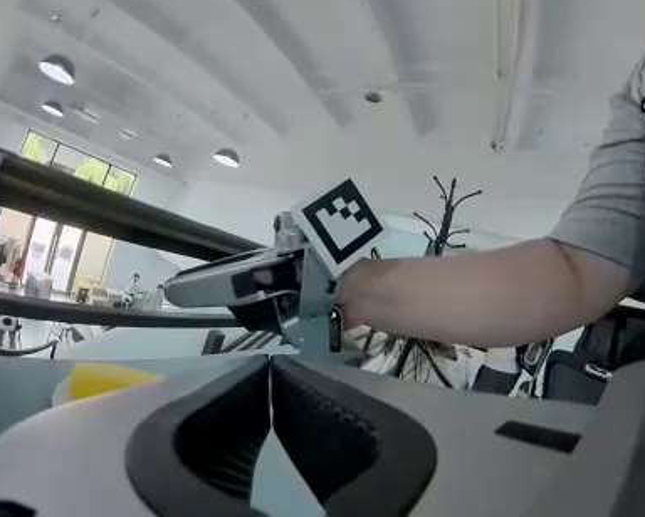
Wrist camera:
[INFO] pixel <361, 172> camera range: 439.1 cm
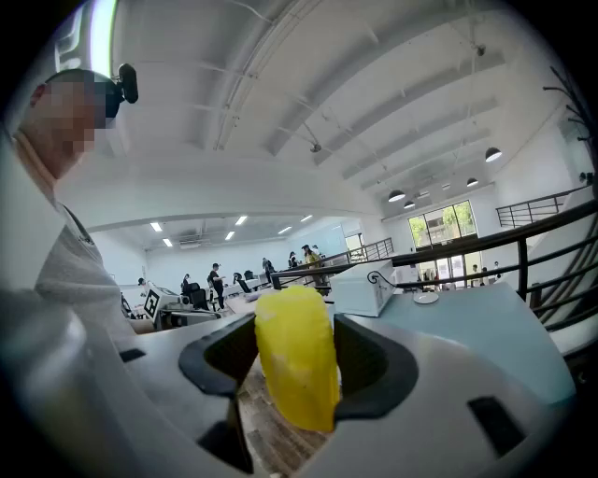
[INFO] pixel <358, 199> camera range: 496.4 cm
